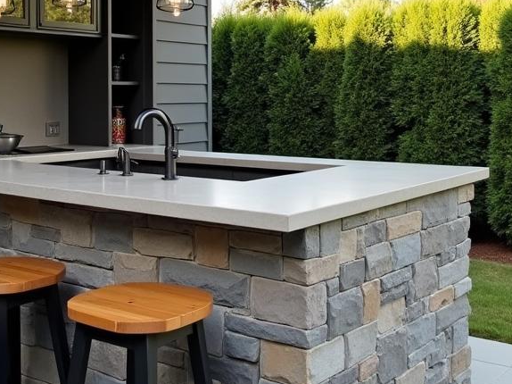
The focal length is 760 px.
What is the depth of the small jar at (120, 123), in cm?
492.6
